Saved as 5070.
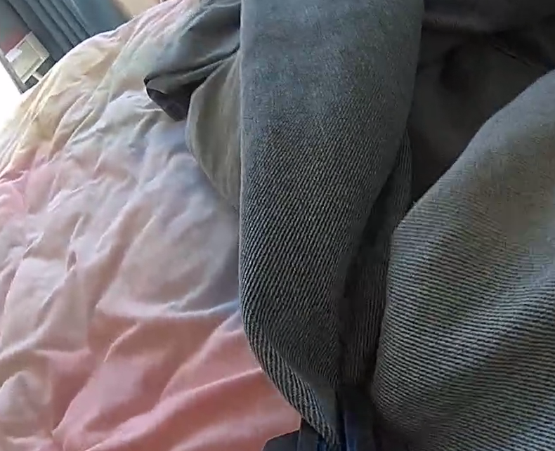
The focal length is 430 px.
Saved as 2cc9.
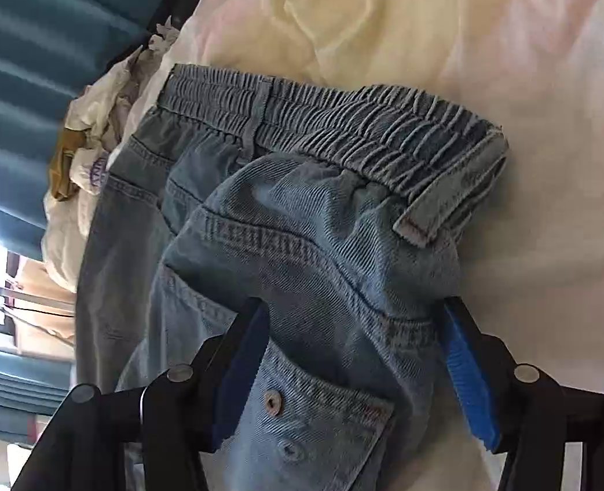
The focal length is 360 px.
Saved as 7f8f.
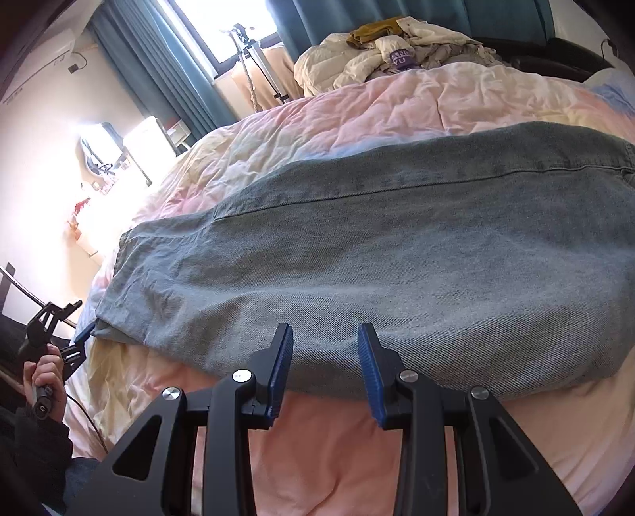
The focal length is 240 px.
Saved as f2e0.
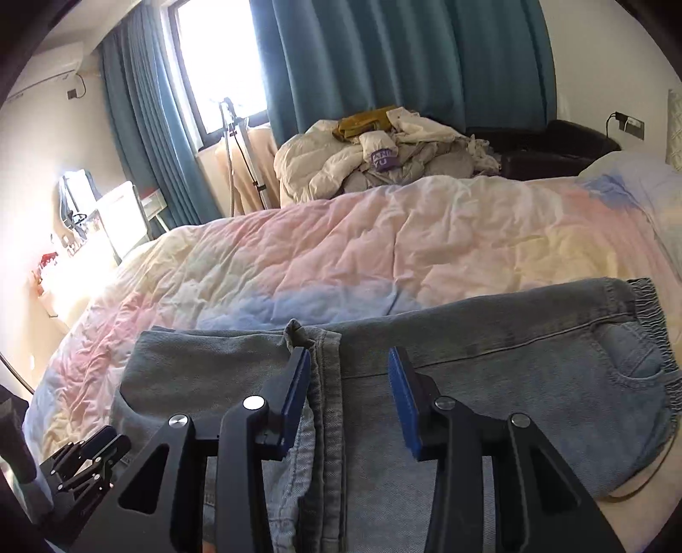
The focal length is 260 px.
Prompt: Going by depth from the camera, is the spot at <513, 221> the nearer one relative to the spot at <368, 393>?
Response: No

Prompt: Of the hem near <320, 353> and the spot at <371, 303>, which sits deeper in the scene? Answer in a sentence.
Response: Ranking the hem near <320, 353> and the spot at <371, 303> by depth, the farther comes out as the spot at <371, 303>.

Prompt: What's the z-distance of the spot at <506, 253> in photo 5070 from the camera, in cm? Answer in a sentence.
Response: In camera coordinates, the spot at <506, 253> in photo 5070 has a depth of 10.6 centimeters.

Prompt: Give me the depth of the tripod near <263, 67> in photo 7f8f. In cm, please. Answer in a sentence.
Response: The estimated depth of the tripod near <263, 67> in photo 7f8f from the camera is 94.3 centimeters.

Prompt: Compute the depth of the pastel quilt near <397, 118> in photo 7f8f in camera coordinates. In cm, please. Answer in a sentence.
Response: The camera depth at the pastel quilt near <397, 118> in photo 7f8f is 33.1 centimeters.

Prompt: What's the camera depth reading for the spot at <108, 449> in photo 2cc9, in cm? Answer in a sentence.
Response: The spot at <108, 449> in photo 2cc9 is at a depth of 6.2 centimeters.

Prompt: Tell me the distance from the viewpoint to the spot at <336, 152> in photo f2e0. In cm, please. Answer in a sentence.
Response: The spot at <336, 152> in photo f2e0 appears at a camera distance of 104.9 centimeters.

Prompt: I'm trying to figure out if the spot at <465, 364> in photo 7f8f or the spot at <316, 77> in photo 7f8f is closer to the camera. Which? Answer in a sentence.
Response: Between the spot at <465, 364> in photo 7f8f and the spot at <316, 77> in photo 7f8f, the one closer to the camera is the spot at <465, 364> in photo 7f8f.

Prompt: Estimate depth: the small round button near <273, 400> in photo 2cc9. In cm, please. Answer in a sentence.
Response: In camera coordinates, the small round button near <273, 400> in photo 2cc9 has a depth of 14.0 centimeters.

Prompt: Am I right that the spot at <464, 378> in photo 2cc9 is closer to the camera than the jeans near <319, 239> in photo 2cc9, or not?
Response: Yes

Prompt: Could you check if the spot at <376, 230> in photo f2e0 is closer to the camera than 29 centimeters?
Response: No

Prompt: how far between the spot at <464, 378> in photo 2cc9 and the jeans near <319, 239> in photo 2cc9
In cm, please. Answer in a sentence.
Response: Going straight from the spot at <464, 378> in photo 2cc9 to the jeans near <319, 239> in photo 2cc9 covers 6.7 centimeters.

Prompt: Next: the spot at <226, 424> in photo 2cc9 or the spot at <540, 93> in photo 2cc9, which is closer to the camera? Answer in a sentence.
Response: Of the two, the spot at <226, 424> in photo 2cc9 and the spot at <540, 93> in photo 2cc9, the one nearest the camera is the spot at <226, 424> in photo 2cc9.

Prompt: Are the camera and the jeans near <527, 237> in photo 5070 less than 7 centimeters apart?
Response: No

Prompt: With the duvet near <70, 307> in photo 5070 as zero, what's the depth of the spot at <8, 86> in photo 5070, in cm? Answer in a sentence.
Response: Subtracting the depth of the duvet near <70, 307> in photo 5070 from that of the spot at <8, 86> in photo 5070 gives 100.7 centimeters.

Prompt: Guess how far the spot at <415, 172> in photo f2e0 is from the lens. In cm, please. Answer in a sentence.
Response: From where the picture was taken, the spot at <415, 172> in photo f2e0 is about 89.3 centimeters away.

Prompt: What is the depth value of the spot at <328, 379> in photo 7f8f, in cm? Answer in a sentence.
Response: The distance from the camera to the spot at <328, 379> in photo 7f8f comes out to 13.3 centimeters.

